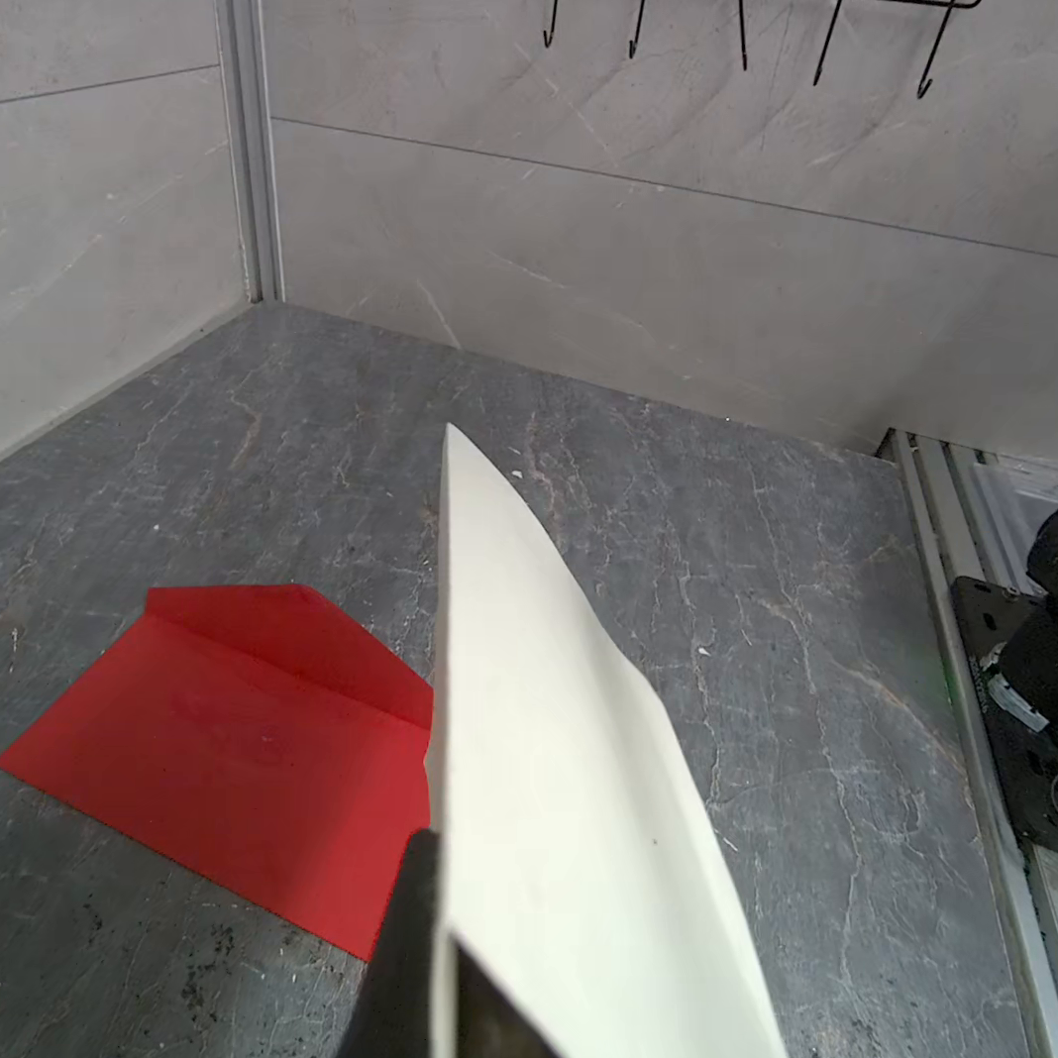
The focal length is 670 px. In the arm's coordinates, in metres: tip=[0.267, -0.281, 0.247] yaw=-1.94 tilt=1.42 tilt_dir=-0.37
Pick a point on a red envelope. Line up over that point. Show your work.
Red envelope: at (238, 737)
Going straight down, the gripper lands at: (446, 877)
Gap right in the picture ~ -0.111 m
Gap up in the picture ~ 0.180 m
Picture right, in the arm's axes = (cos(yaw), sin(yaw)) = (cos(-1.94), sin(-1.94)) = (-0.361, -0.933)
Picture up, in the arm's axes = (-sin(yaw), cos(yaw)) = (0.933, -0.361)
Move = gap right * picture right + gap up * picture up = -0.111 * (-0.361, -0.933) + 0.180 * (0.933, -0.361) = (0.208, 0.039) m
New position = tip + move = (0.267, -0.281) + (0.208, 0.039) = (0.475, -0.242) m
Length of the move = sqrt(0.208**2 + 0.039**2) = 0.212 m
Lined up before the move (within 0.02 m)? 0.212 >= 0.02, so no
